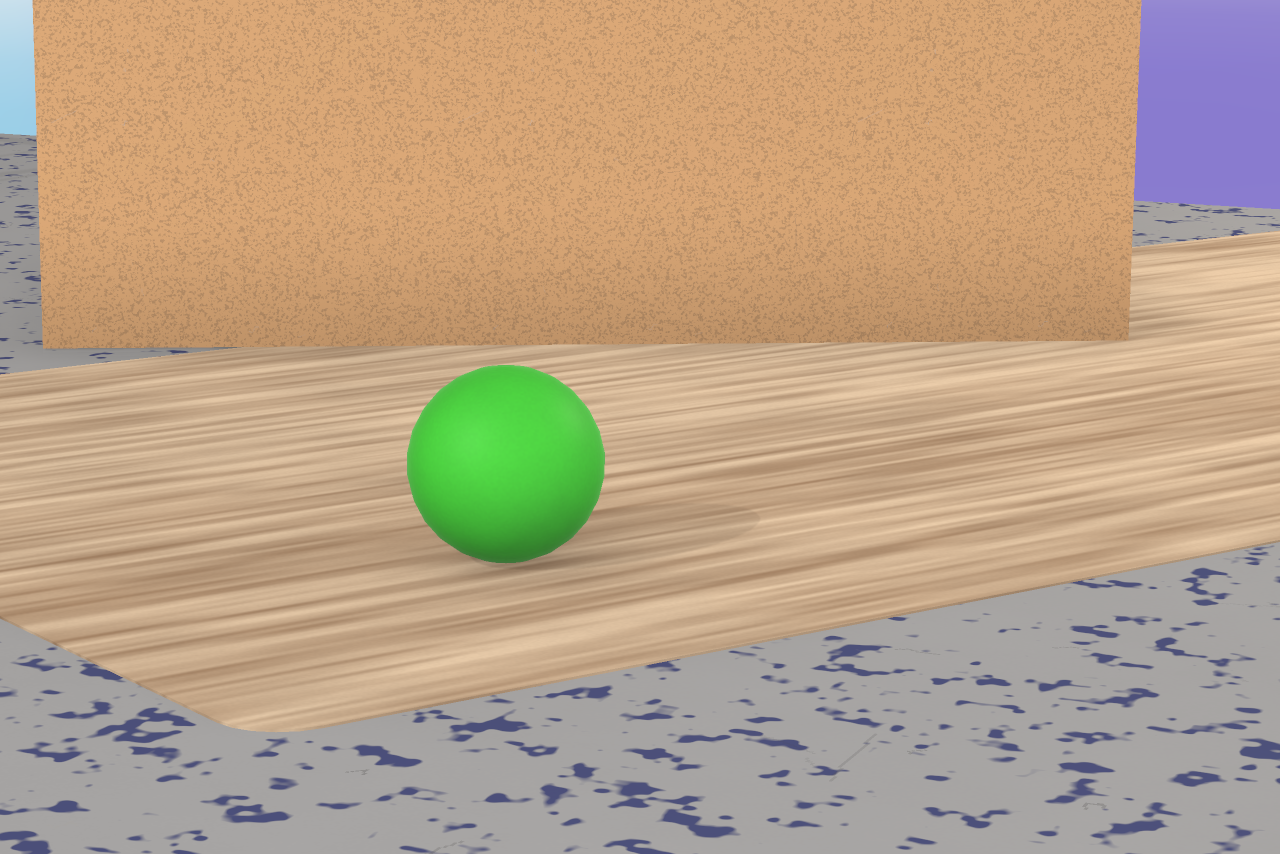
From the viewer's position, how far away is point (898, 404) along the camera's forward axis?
0.808 meters

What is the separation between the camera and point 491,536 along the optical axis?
62.8 centimetres

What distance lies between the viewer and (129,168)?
2.850ft

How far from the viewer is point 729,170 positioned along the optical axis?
0.883m

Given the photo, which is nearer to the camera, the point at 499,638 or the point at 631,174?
the point at 499,638

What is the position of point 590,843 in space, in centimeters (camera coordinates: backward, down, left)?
(-47.7, 6.2, 0.7)

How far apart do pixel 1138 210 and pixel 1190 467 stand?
0.450 meters

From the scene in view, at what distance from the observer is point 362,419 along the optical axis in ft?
2.572

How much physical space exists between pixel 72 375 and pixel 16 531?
0.176 meters

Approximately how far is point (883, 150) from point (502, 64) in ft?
0.352

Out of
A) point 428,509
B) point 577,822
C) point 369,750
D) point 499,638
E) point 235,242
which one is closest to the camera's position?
point 577,822

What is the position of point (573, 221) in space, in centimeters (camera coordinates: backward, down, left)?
(-88.2, -5.6, 1.8)

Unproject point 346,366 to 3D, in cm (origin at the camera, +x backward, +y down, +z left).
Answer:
(-85.3, -1.6, 7.8)

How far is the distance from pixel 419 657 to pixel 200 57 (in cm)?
33.2

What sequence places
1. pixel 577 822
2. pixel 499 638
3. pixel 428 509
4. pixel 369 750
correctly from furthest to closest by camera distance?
pixel 428 509 → pixel 499 638 → pixel 369 750 → pixel 577 822

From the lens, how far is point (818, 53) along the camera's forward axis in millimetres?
878

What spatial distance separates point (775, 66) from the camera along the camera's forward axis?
878 millimetres

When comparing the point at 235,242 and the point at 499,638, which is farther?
the point at 235,242

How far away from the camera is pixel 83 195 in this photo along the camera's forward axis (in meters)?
0.869

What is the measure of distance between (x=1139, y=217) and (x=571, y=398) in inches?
22.06

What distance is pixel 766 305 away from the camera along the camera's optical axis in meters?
0.891

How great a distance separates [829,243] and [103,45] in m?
0.204

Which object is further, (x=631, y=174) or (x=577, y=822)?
(x=631, y=174)
